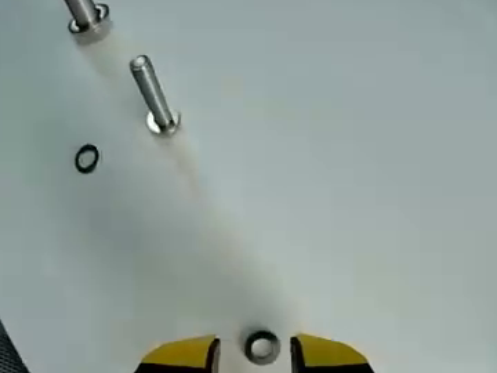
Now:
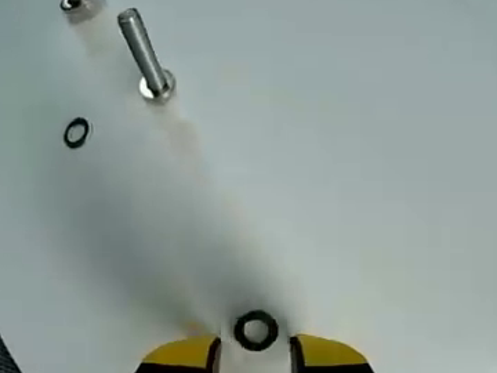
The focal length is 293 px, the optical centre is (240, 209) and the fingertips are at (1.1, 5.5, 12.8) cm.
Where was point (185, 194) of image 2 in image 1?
[189, 221]
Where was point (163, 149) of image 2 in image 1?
[169, 179]
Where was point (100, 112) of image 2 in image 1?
[108, 138]
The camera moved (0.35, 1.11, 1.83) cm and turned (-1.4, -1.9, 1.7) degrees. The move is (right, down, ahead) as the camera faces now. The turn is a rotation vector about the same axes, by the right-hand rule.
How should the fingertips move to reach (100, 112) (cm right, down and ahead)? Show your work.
Match in image 1: (108, 138)
Lens distortion: too large to triangulate
Depth by eye ≈ 14.9 cm
Right of the camera ≈ -8.2 cm
Down from the camera ≈ -5.6 cm
Offset = (right, down, depth) - fingertips = (-8.2, -5.6, 14.9) - (1.1, 5.5, 12.8) = (-9.3, -11.1, 2.1) cm
Is that point where the fingertips would close? no
